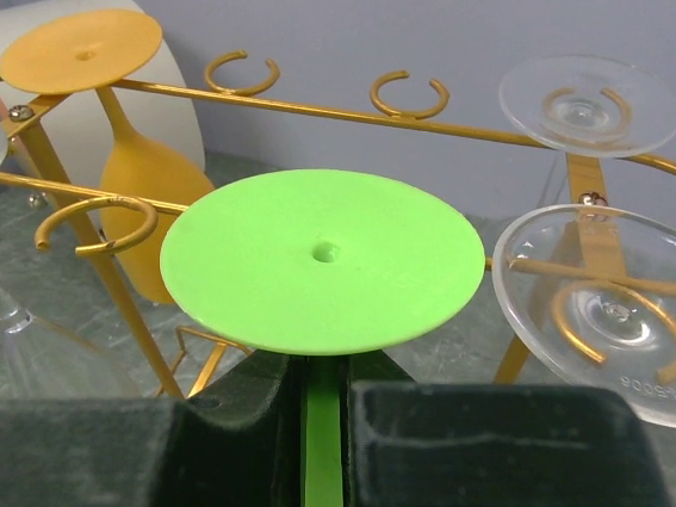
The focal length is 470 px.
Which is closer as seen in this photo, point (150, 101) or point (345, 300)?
point (345, 300)

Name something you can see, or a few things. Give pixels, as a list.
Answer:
- orange-gold wire rack (316, 109)

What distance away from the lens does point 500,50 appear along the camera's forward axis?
46.6 cm

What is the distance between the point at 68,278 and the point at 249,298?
564 millimetres

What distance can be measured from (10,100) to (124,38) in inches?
10.50

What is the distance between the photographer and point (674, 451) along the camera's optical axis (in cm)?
41.9

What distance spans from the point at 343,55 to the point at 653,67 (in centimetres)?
31.1

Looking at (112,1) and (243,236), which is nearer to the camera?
(243,236)

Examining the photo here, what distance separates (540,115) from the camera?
189mm

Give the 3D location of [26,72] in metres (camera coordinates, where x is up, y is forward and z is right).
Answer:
(0.082, 0.216, -0.141)

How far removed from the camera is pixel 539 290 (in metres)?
0.122

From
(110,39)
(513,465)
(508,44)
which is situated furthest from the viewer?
(508,44)

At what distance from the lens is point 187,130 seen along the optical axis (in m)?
0.536

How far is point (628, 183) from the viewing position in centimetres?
51.6

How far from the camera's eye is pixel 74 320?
0.528m

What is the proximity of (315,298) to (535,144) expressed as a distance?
0.452 feet

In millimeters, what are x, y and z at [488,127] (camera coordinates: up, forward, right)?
(144, 532, 172)

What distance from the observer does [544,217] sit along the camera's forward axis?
13.7cm
